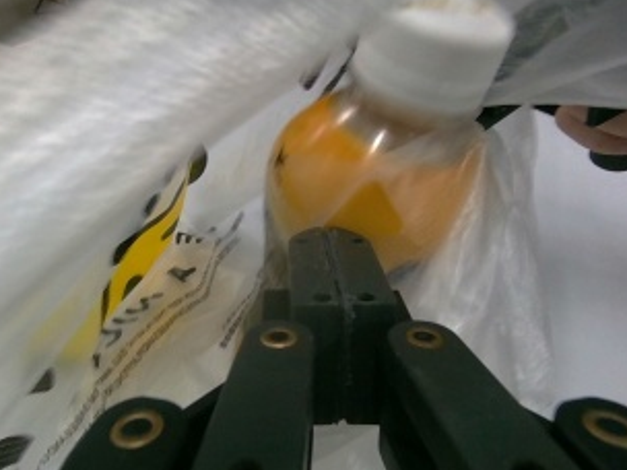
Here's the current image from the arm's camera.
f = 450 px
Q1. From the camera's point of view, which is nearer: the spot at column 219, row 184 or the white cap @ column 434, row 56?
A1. the white cap @ column 434, row 56

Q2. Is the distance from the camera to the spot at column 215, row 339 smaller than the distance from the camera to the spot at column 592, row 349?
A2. yes

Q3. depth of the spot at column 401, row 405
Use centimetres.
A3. 6.9 cm

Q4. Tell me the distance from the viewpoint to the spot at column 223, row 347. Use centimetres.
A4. 21.4 cm

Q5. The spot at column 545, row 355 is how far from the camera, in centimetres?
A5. 25.3 cm

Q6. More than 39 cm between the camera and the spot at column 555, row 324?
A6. no

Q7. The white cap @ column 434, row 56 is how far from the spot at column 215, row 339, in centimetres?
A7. 16.6 cm

